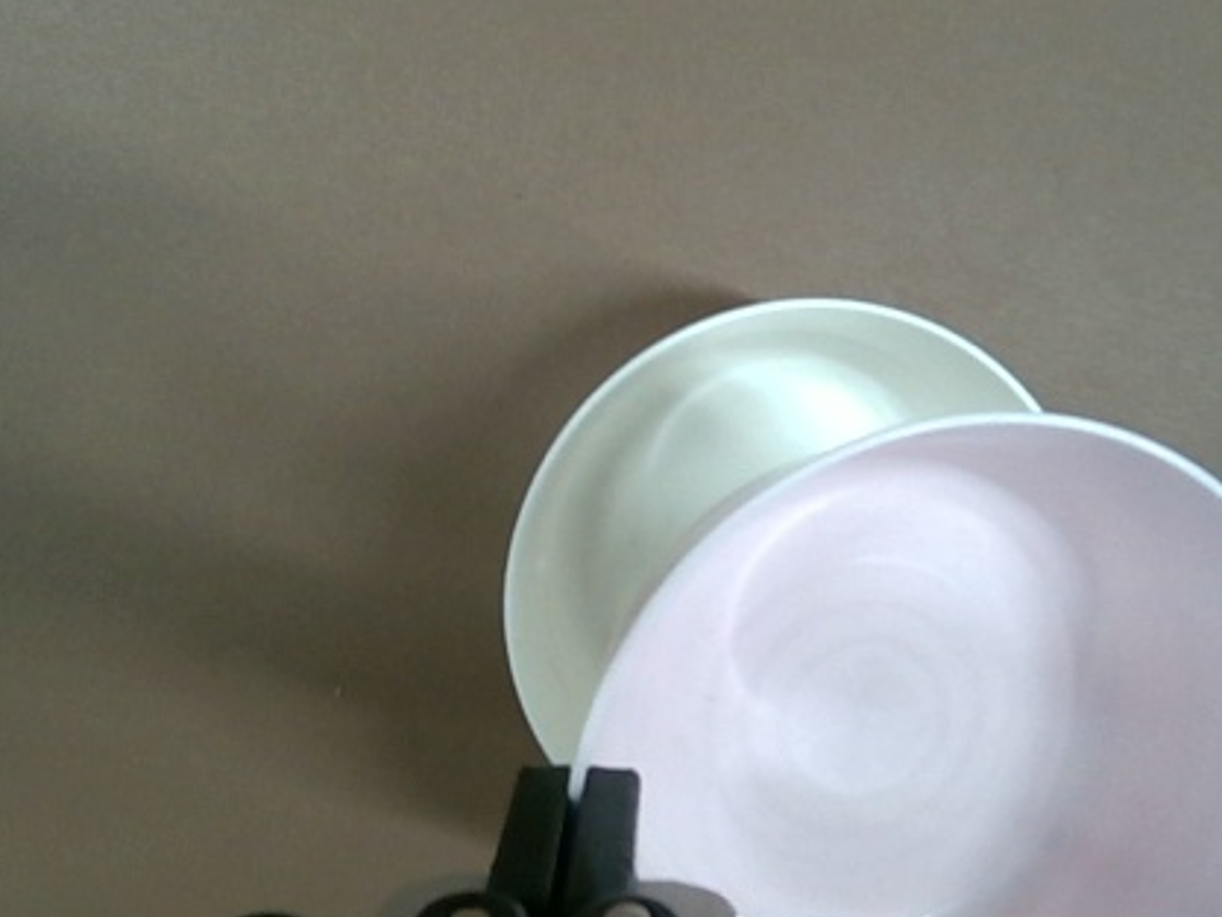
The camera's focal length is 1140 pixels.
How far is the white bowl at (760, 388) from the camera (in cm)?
23.9
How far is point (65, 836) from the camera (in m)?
0.253
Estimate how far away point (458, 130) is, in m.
0.240
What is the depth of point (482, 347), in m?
0.247
